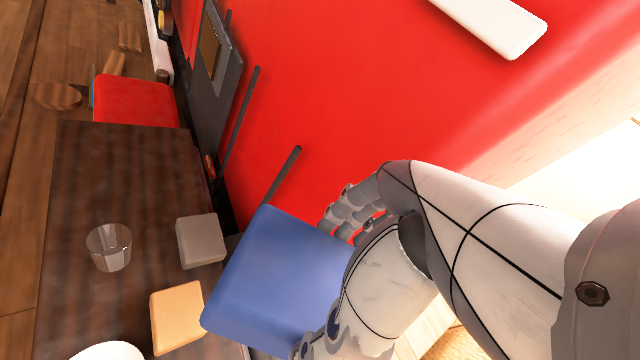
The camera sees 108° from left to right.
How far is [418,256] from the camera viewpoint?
3.02 inches

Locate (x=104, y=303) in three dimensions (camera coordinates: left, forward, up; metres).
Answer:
(0.477, 0.517, -0.273)

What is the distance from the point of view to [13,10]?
1.978 m

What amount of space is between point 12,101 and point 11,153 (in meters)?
0.340

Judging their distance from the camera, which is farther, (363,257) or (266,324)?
(266,324)

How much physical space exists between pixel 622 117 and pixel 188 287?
1262 mm

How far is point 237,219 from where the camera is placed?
3.285 ft

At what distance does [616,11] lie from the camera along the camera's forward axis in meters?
0.219

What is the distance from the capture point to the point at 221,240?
0.677m

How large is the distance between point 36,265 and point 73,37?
159.9 cm

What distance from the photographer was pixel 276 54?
0.685 metres

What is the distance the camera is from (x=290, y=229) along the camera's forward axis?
0.189m

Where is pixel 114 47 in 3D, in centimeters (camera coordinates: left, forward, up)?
(150.8, 171.4, 97.2)

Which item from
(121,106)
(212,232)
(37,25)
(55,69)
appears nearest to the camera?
(212,232)

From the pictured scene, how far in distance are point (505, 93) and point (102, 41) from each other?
2455mm

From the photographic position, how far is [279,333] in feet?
0.465

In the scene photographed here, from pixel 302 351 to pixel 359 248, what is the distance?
73 mm

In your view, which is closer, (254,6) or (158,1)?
(254,6)

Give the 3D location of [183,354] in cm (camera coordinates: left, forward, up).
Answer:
(30.9, 53.0, -39.6)

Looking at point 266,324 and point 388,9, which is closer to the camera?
point 266,324

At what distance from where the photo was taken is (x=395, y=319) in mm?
82

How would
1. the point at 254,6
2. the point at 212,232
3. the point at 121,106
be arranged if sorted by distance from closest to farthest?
1. the point at 212,232
2. the point at 254,6
3. the point at 121,106

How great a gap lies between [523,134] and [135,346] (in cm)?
82.5
